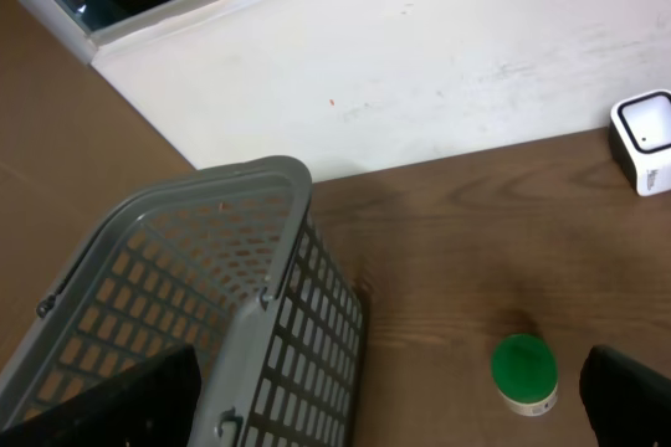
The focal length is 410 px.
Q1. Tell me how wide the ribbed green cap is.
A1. 0.063 meters

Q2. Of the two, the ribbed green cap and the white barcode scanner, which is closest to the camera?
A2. the ribbed green cap

